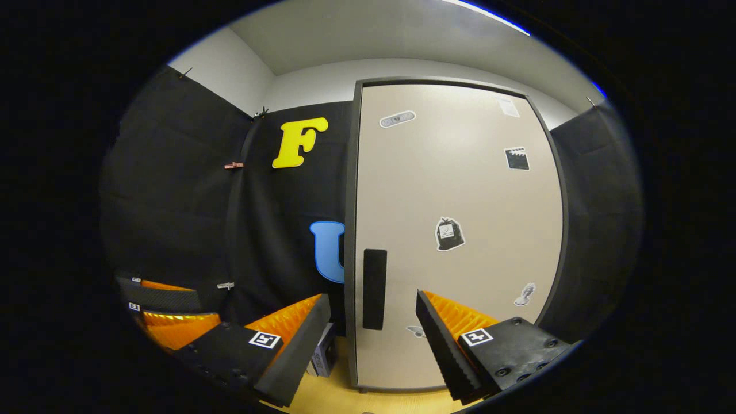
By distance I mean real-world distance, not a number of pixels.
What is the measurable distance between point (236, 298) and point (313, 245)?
631mm

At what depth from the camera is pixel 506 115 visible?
22.1 cm

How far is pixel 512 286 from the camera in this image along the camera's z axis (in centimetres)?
20.1

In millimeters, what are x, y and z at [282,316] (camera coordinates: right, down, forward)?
(-56, 76, 91)

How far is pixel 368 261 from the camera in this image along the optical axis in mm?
253

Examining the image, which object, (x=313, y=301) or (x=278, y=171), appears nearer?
(x=313, y=301)

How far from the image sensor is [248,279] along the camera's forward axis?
0.759 metres

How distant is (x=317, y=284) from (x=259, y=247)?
35.0 centimetres

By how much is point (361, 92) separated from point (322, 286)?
0.800m

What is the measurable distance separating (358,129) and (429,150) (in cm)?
12.3

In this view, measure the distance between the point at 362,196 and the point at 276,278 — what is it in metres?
0.768

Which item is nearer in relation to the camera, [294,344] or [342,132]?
[294,344]

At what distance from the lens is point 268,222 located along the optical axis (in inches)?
30.55

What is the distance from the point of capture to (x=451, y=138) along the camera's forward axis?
0.794 ft

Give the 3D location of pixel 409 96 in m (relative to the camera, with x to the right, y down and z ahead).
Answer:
(0.071, -0.232, 0.264)

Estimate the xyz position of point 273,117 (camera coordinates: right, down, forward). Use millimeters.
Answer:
(-554, -619, 838)

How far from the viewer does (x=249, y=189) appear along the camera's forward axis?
79.3 cm

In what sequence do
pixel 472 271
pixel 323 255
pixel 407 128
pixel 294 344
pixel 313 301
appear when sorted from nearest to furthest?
pixel 294 344, pixel 313 301, pixel 472 271, pixel 407 128, pixel 323 255

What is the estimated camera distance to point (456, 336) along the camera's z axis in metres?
0.065

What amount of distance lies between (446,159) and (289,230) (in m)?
0.726

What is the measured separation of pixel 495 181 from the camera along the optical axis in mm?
222

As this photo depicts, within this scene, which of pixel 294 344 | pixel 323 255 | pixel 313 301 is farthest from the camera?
pixel 323 255

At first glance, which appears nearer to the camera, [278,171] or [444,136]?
[444,136]
